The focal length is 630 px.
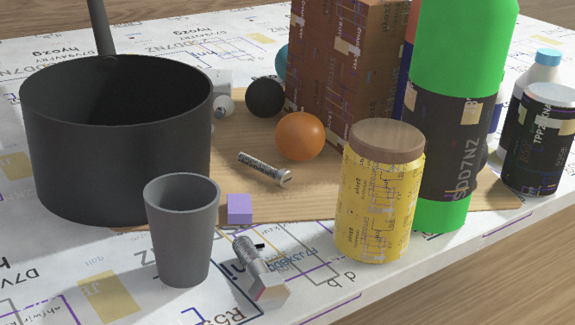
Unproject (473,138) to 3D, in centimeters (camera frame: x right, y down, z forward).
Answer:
(18.1, -2.3, 61.7)

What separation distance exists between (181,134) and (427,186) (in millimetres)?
253

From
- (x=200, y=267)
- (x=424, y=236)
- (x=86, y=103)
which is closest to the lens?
(x=200, y=267)

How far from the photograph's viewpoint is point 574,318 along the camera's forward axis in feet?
4.986

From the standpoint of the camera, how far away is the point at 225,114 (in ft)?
2.835

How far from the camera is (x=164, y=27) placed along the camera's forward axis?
123.2cm

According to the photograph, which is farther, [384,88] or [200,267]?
[384,88]

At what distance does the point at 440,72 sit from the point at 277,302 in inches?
10.15

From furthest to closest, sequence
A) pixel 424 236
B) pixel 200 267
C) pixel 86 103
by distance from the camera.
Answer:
1. pixel 86 103
2. pixel 424 236
3. pixel 200 267

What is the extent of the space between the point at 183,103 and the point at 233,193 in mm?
133

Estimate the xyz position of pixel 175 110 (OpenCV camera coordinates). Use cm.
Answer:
(-13.8, -6.3, 76.6)

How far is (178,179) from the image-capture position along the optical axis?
22.38 inches

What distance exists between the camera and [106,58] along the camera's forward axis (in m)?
0.738

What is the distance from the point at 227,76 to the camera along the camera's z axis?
0.940m

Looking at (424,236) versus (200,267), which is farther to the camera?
(424,236)

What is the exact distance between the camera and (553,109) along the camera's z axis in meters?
0.690

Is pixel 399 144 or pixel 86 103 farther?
pixel 86 103

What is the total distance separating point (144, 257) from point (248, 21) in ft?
2.646

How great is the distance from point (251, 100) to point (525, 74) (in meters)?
0.353

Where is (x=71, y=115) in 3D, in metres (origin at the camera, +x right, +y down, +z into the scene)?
(-0.258, -0.056, 0.743)

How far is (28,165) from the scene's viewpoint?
2.402 ft

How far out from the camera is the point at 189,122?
621 mm

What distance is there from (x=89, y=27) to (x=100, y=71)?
50.0 cm
